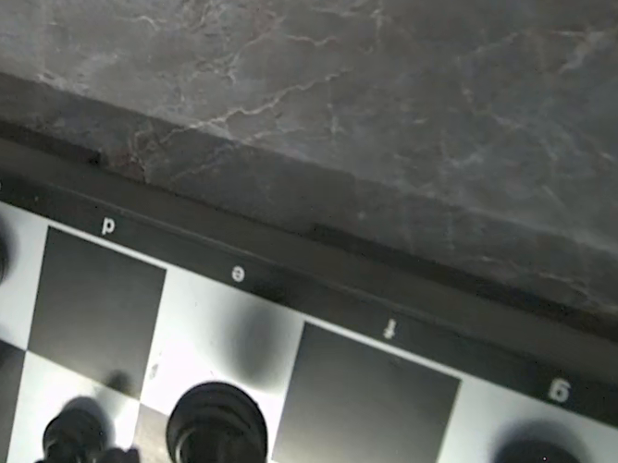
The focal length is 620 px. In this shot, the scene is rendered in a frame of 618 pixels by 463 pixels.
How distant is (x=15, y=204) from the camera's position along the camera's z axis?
0.141 meters

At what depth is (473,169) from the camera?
0.470 feet

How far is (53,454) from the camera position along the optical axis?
0.473 feet

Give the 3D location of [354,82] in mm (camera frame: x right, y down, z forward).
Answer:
(9, -32, 141)

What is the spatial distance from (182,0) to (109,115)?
3.3 centimetres

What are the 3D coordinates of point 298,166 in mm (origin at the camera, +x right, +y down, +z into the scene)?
(-3, -15, 148)

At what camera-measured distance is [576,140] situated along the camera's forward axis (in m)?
0.139

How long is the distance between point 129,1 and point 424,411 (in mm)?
108

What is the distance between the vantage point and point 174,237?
13.8cm

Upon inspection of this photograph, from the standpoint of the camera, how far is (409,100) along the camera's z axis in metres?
0.141

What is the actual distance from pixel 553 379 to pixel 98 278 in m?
0.094

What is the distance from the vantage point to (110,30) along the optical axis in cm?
14.5

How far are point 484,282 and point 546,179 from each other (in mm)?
24

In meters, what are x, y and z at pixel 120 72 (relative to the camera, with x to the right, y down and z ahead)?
(-0.047, -0.037, 0.147)

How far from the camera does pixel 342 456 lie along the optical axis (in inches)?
5.68

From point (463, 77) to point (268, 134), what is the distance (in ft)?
0.143

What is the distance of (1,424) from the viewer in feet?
0.513
